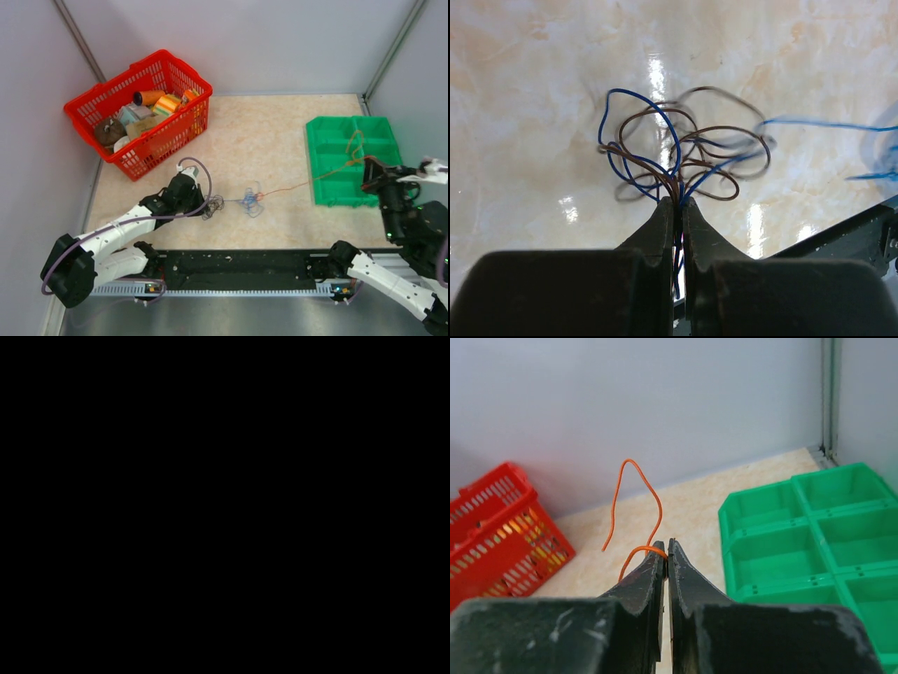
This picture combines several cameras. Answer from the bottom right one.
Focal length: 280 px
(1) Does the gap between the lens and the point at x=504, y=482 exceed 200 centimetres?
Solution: no
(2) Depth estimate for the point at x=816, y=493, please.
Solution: ~59.2 centimetres
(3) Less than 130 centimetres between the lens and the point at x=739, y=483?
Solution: yes
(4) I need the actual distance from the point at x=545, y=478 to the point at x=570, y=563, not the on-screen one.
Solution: ~29.3 centimetres
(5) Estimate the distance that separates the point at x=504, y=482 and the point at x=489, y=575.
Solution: ~32.6 centimetres
